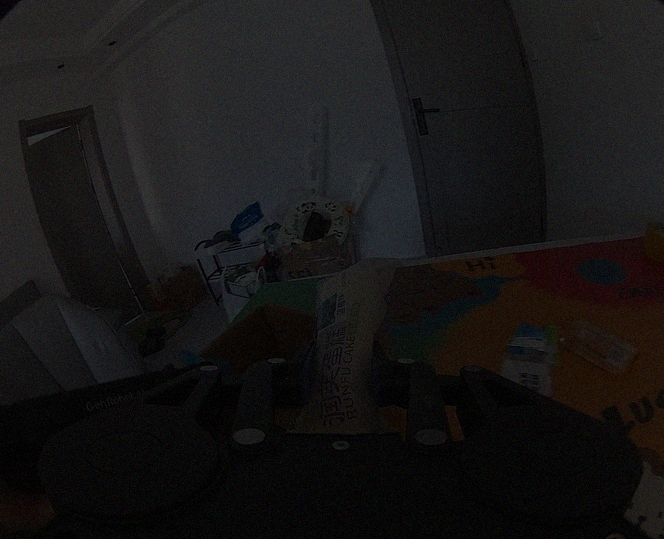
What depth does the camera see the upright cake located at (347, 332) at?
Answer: The camera is 0.4 ft from the upright cake located at (347, 332).
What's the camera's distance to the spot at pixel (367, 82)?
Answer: It's roughly 5.1 ft from the lens.
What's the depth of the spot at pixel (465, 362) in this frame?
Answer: That's 1.0 ft.
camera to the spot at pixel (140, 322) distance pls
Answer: I'd say 7.7 ft.
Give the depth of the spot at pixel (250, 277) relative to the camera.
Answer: I'd estimate 5.9 ft.
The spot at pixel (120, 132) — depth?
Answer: Depth: 6.4 ft.
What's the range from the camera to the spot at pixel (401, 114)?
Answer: About 5.3 ft from the camera.
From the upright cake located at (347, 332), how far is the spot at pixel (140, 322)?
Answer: Roughly 9.4 ft.
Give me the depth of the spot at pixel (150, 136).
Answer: Somewhere near 6.4 ft.
